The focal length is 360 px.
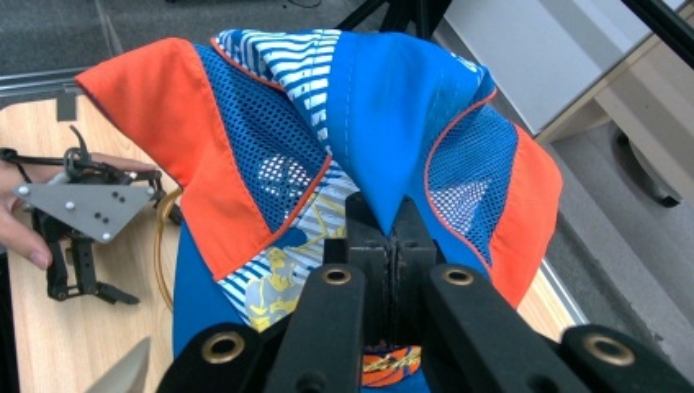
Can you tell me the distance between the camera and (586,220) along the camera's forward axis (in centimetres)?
142.6

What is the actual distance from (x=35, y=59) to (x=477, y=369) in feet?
5.27

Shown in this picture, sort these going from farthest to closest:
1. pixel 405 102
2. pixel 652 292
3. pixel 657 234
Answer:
pixel 657 234 > pixel 652 292 > pixel 405 102

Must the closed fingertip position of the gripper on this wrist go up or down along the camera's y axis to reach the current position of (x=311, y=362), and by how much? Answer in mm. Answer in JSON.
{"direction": "down", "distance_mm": 17}

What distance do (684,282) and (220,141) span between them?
6.270ft

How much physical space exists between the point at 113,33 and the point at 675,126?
1932mm

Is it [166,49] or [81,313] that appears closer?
[166,49]

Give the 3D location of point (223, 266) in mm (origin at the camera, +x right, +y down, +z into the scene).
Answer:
(-47, 27, 135)

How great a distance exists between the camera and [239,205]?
13.6cm

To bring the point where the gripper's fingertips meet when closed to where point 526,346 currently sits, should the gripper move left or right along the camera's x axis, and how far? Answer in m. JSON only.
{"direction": "right", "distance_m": 0.018}

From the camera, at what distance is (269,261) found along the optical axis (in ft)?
0.44

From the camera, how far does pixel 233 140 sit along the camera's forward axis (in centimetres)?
13.6

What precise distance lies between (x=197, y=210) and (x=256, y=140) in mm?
37

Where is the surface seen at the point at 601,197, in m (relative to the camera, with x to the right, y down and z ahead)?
(1.089, 0.005, 1.508)

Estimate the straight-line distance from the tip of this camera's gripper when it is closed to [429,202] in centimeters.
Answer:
3.4

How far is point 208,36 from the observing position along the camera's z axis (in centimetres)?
140.2

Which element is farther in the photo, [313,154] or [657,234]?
[657,234]

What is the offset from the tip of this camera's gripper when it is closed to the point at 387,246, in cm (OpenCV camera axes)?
(0.1, 0.5, -2.8)

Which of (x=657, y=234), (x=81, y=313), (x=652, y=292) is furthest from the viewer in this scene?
(x=657, y=234)

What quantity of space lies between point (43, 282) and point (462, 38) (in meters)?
1.70

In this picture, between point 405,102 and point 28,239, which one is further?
point 28,239

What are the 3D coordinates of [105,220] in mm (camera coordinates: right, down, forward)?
(-199, 20, 291)

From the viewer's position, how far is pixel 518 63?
1.42 m

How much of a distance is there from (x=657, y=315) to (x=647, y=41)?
0.96 metres

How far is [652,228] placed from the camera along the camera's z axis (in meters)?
1.50

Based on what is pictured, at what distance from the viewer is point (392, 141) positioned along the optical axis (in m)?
0.10

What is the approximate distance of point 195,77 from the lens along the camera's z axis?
0.13 meters
